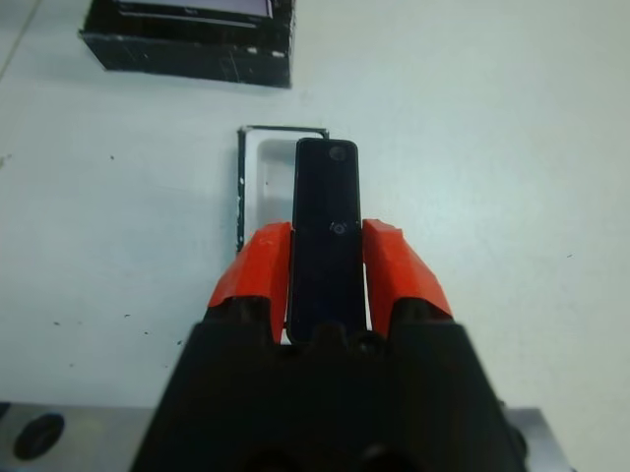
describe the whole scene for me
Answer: A gripper with orange-red fingers is holding a long, dark rectangular object above a pale, scuffed surface. Beneath it is a white rectangular tray-like item with a dark edge. A black box-like object with a purplish top sits near the top left.
Does the point at 326,226 lie beyond 80 mm of the camera? (Y/N)
Answer: Y.
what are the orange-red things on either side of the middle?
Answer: They're the gripper's fingers.
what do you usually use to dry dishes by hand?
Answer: A tea towel.
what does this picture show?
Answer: A wrist-camera style view of a gripper pinching a slim black object over a light-coloured work surface.
